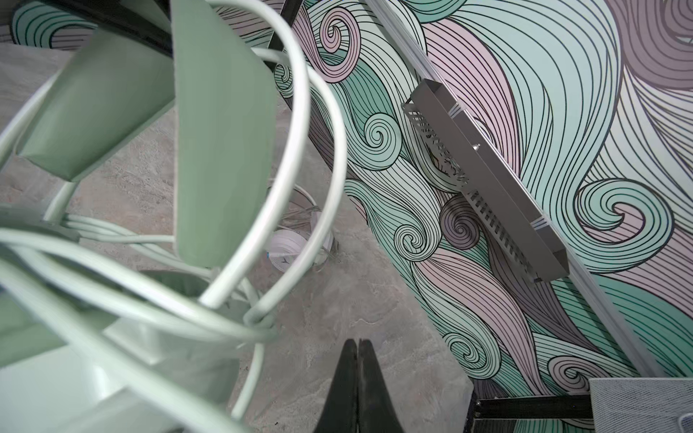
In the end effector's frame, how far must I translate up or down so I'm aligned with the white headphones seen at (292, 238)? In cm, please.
down: 16.2 cm
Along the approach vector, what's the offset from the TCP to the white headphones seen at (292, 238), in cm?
around 33.4 cm
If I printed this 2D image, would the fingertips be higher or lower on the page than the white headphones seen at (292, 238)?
lower
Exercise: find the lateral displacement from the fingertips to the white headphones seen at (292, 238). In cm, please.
left: 11.7 cm
